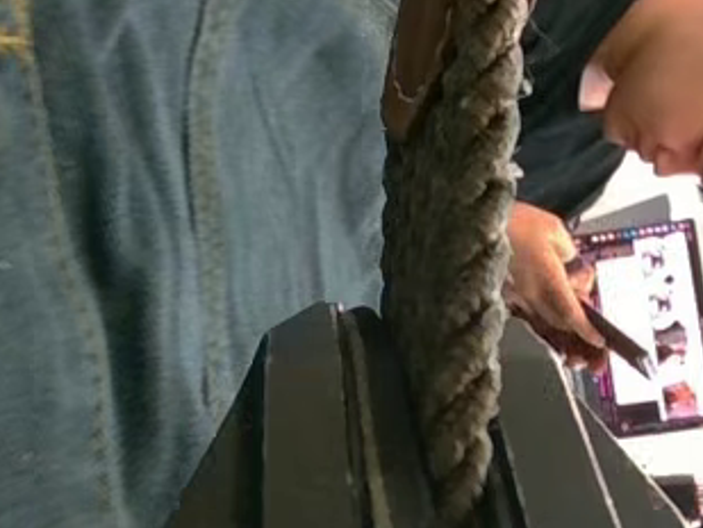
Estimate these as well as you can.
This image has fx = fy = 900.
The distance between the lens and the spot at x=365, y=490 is 63 millimeters.
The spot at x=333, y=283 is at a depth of 299 millimeters.
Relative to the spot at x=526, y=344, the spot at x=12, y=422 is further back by 69 millimeters.
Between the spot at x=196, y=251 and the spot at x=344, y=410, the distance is 149 millimeters.
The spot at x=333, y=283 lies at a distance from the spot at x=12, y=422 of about 164 millimeters.
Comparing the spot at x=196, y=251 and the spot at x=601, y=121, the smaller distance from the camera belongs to the spot at x=196, y=251.
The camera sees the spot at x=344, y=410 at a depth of 69 millimeters.
